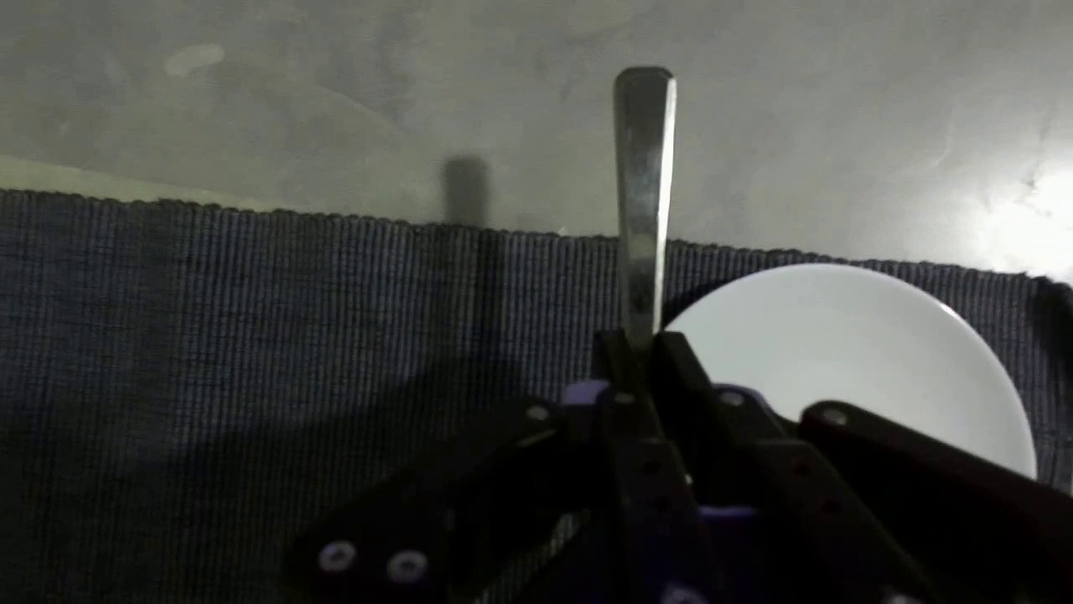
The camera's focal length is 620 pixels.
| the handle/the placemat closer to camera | handle |
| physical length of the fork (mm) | 75 |
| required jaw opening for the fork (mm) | 13 |
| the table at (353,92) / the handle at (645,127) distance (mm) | 118 |
